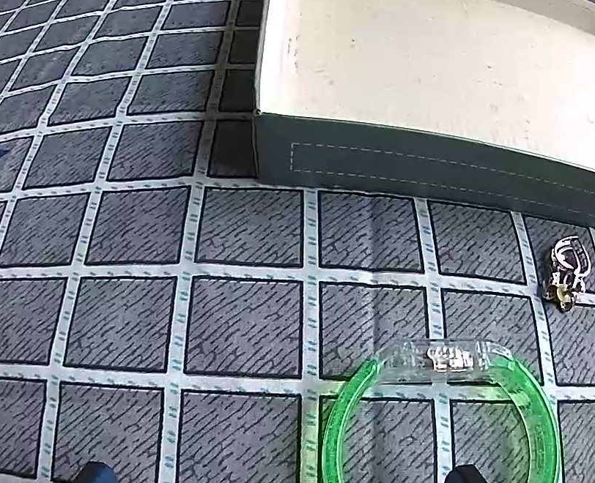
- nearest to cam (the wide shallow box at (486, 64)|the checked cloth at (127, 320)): checked cloth
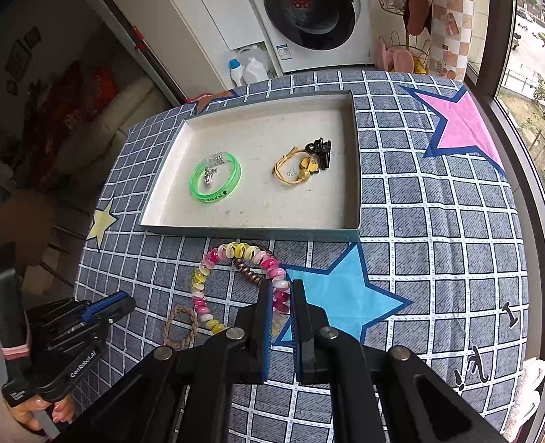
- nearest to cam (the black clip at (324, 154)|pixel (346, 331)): pixel (346, 331)
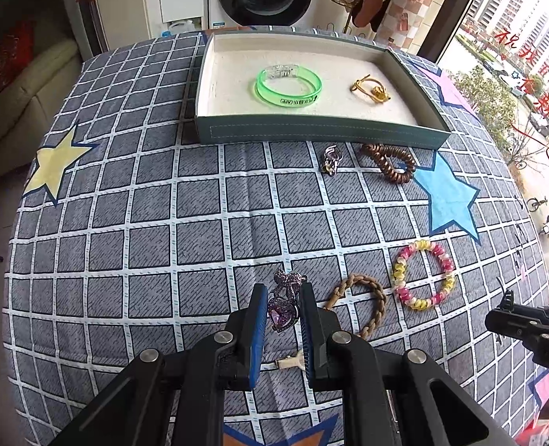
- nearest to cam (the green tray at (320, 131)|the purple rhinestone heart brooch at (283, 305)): purple rhinestone heart brooch
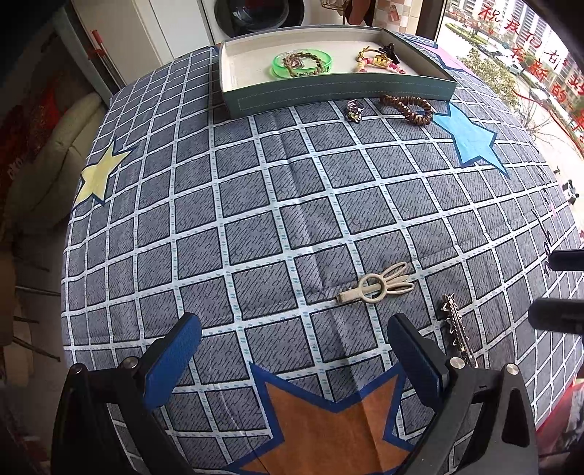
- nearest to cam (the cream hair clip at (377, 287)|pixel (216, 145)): cream hair clip at (377, 287)
